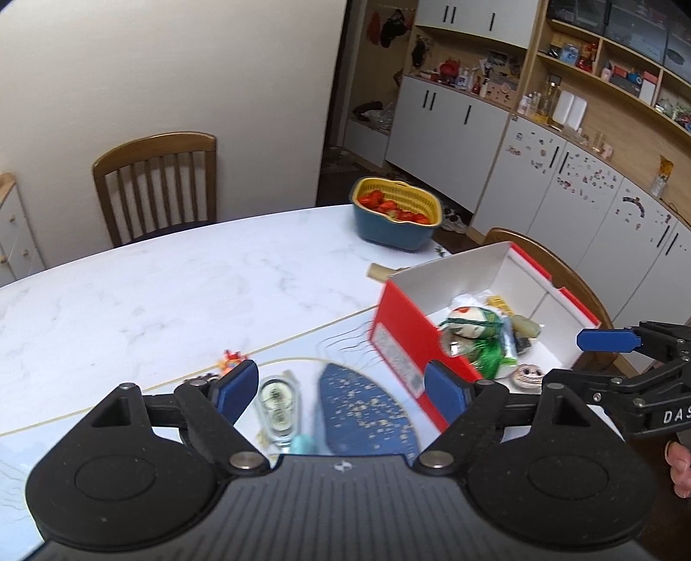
nearer the camera? the spot at pixel 573,118 or the spot at pixel 292,246 The spot at pixel 292,246.
If I'm looking through this camera, how far away is the spot at pixel 221,205? About 1.27 m.
So how far away from us is the spot at pixel 359,130 in this picture? About 2.87 m.
How far from the camera would you say the spot at pixel 575,498 is? About 0.04 m.
What depth would a depth sensor at the camera report for the spot at pixel 469,73? About 2.05 m.
Distance of the spot at pixel 419,71 from the lens? About 2.22 m.
